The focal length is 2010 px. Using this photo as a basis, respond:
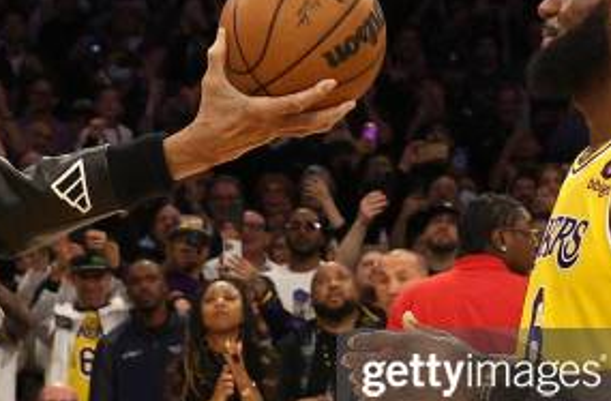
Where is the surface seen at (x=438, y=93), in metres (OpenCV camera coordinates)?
(0.83, -0.67, 12.66)

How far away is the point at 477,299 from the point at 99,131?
4.61 m

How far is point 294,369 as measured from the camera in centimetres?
827

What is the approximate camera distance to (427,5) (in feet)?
46.2

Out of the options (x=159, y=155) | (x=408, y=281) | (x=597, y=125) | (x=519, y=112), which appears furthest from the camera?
(x=519, y=112)

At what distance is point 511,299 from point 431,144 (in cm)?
425

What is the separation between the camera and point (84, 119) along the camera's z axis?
11.9 metres

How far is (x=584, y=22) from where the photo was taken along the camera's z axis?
398 centimetres

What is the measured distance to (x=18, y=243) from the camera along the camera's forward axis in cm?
320

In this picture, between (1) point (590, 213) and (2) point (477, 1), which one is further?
(2) point (477, 1)

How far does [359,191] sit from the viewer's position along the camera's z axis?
11.3 metres

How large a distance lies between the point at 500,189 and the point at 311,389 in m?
3.85

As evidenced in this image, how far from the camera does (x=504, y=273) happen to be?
283 inches

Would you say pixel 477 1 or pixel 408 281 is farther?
pixel 477 1

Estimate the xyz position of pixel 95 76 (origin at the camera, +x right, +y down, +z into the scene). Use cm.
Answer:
(-134, -79, 1277)

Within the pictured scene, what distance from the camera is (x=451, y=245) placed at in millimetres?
9466

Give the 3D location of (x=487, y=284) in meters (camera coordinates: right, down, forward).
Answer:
(0.64, 0.30, 7.11)

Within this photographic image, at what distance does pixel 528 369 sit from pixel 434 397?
0.20 m

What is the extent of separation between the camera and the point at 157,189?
324 centimetres

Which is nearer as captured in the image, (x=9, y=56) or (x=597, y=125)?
(x=597, y=125)

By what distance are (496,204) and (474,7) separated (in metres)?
6.92

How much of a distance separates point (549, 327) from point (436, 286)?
11.0ft

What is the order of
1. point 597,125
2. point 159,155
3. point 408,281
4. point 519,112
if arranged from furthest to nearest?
point 519,112 → point 408,281 → point 597,125 → point 159,155
